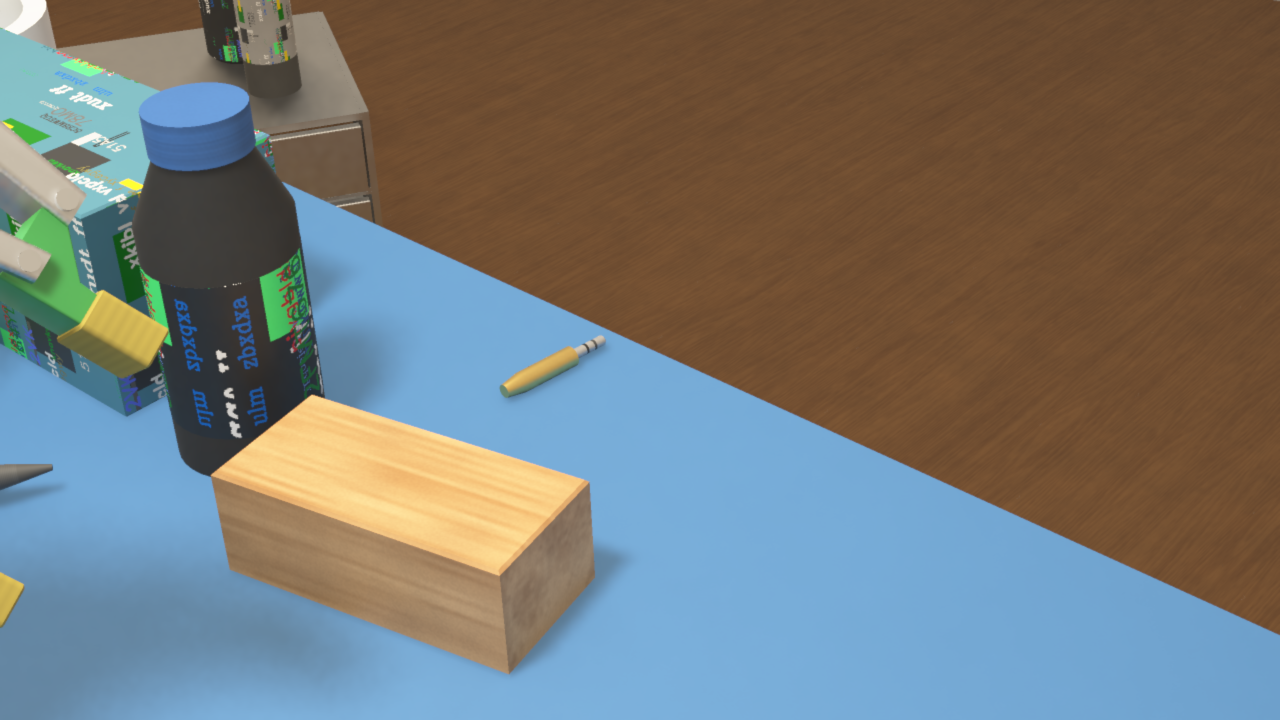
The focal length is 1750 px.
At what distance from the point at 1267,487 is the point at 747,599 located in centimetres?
172.3

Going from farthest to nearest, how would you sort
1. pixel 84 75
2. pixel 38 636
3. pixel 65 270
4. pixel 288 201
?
pixel 84 75
pixel 288 201
pixel 38 636
pixel 65 270

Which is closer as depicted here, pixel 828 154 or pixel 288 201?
pixel 288 201

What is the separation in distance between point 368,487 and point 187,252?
0.280 ft

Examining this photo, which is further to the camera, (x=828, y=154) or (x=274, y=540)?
(x=828, y=154)

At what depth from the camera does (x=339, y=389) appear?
564 millimetres

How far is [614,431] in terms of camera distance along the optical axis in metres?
0.539

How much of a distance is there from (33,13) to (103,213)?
244 millimetres

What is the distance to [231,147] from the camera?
1.572 feet

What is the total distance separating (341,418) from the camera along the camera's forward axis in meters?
0.489

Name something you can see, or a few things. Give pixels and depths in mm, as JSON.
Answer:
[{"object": "plug", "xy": [548, 368], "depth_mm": 560}]

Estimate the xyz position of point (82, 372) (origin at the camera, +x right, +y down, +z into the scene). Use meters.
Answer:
(-0.178, 0.004, 0.560)

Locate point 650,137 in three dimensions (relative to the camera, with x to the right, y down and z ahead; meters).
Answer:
(0.017, -0.368, 2.896)

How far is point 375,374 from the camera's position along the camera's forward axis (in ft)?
1.874

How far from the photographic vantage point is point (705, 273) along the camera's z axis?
2507mm

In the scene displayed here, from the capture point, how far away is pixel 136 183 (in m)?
0.532

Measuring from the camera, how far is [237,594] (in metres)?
0.479

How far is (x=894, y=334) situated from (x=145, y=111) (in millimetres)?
1932
